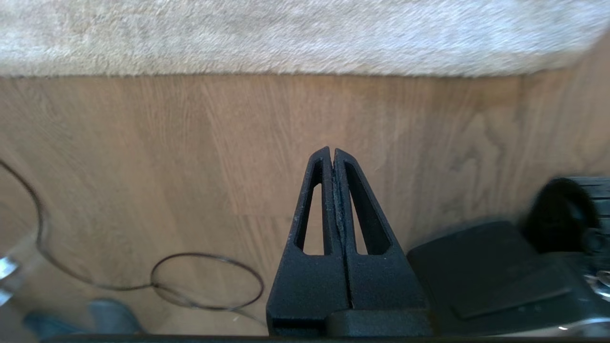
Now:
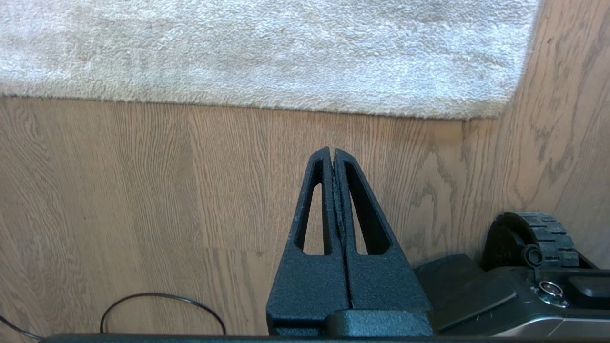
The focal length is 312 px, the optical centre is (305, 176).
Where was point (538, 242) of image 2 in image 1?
[600, 218]
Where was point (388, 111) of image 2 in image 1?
[428, 72]
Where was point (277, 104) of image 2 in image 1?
[297, 68]
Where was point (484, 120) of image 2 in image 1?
[551, 73]
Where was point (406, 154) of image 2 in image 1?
[448, 116]
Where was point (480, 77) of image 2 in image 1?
[554, 21]
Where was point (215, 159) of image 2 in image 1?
[235, 131]
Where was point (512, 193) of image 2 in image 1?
[574, 154]
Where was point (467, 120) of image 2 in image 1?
[528, 75]
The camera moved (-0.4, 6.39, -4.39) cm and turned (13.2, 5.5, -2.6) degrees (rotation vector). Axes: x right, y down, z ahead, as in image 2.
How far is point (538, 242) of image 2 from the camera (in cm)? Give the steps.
Match in image 1: (600, 218)
Lens distortion: small
Corrected for the turn = (600, 218) rotated by (-13.2, -5.5, 2.6) degrees = (560, 301)
Parallax in y = 301 - 242 = 59 px
Pixels from centre = 301 - 176 = 125 px
Depth = (focal length * move down - pixels from centre * move ahead) / parallax = (312 * 6.39 - 125 * (-4.39)) / 59 = (1993.68 - (-548.75)) / 59 = 2542.43 / 59 = 43.1 cm
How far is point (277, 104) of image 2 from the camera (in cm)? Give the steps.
Match in image 1: (297, 68)
Lens distortion: small
Corrected for the turn = (297, 68) rotated by (-13.2, -5.5, 2.6) degrees = (271, 143)
Parallax in y = 143 - 104 = 39 px
Pixels from centre = 143 - 176 = -33 px
Depth = (focal length * move down - pixels from centre * move ahead) / parallax = (312 * 6.39 - (-33) * (-4.39)) / 39 = (1993.68 - 144.87) / 39 = 1848.81 / 39 = 47.4 cm
